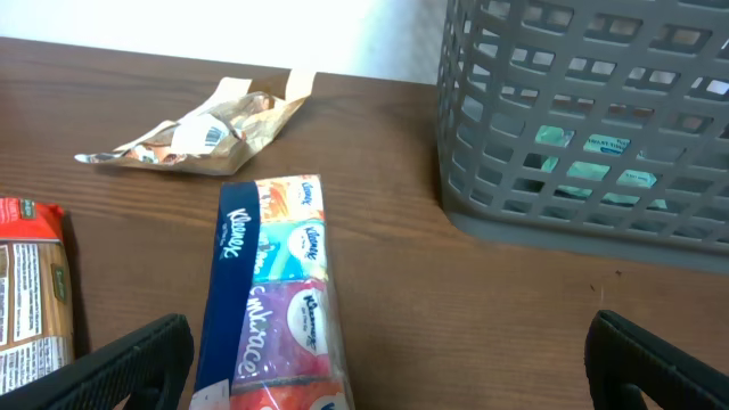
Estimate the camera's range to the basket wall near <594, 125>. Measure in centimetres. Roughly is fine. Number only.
23
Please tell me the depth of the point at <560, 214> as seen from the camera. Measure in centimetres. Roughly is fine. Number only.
30
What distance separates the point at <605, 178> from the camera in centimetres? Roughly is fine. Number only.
26
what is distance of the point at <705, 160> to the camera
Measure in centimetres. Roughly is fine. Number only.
24
